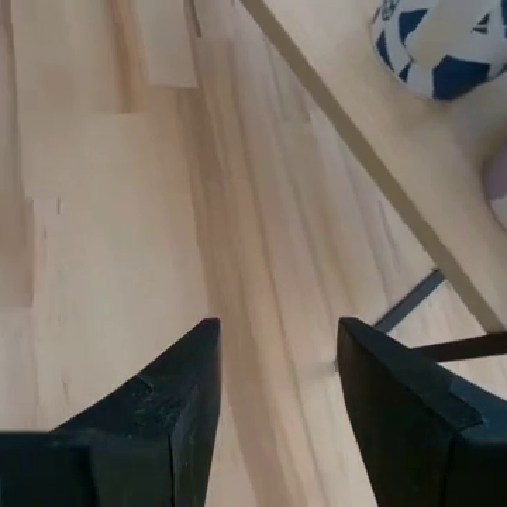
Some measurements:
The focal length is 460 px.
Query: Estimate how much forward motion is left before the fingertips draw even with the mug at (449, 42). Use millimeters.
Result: 119 mm from the fingertips.
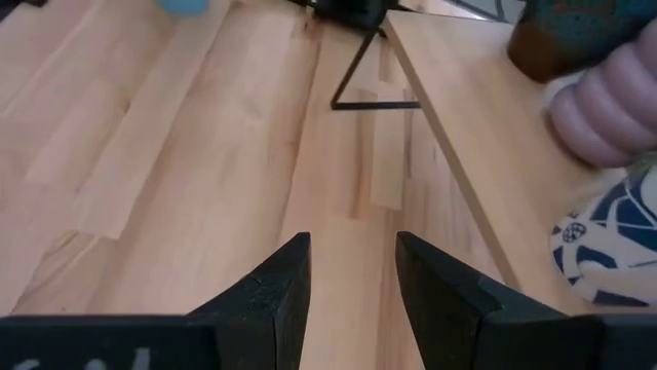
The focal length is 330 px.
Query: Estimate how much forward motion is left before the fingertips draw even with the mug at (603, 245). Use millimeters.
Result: 82 mm from the fingertips.
